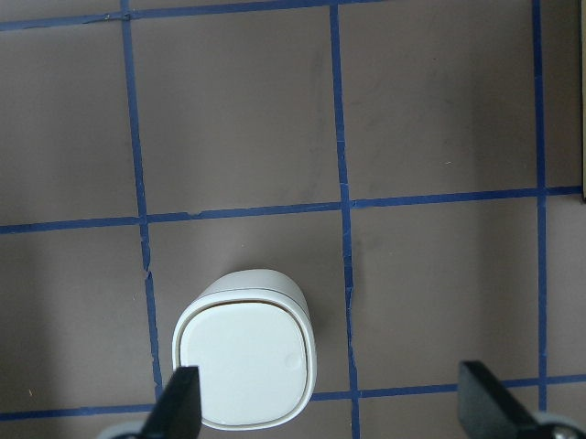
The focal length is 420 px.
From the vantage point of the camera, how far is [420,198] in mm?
507

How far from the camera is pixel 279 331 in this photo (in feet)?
1.253

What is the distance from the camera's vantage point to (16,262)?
1.676ft

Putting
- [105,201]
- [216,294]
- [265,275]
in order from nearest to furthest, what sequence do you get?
[216,294]
[265,275]
[105,201]

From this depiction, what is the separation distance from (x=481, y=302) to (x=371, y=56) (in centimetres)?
32.5

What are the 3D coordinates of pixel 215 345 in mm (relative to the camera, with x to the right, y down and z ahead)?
(-75, 117, 384)

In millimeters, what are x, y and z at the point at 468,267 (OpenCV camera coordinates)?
(207, 62, 515)

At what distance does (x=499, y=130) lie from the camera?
0.498 meters

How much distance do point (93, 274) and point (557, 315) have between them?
22.49 inches

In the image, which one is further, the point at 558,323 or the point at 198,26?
the point at 558,323

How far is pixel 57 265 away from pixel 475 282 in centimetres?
51.0

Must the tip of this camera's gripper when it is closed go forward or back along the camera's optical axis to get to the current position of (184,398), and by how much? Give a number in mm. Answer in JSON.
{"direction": "back", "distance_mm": 35}

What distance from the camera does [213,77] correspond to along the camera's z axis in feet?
1.605

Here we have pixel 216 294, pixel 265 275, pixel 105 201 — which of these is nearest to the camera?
pixel 216 294

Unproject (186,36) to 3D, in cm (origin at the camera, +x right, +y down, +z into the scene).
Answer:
(-12.8, -20.7, 48.4)

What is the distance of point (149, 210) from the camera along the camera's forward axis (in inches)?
19.91

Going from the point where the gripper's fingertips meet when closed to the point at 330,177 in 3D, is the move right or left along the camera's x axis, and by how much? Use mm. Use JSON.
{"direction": "right", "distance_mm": 28}

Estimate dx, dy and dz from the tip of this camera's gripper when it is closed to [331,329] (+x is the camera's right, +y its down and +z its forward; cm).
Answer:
(3.0, 8.0, 36.3)

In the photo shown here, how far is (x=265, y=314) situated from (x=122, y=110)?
0.297 m

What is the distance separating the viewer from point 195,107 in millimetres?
493

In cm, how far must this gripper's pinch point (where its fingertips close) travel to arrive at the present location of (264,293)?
22.7

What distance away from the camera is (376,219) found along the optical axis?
0.509m

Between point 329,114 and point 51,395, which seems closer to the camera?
point 329,114

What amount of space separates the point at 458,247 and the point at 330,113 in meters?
0.222

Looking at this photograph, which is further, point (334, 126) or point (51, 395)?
point (51, 395)

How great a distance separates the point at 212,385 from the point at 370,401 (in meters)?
0.235

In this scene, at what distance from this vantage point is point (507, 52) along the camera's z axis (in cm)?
48.8
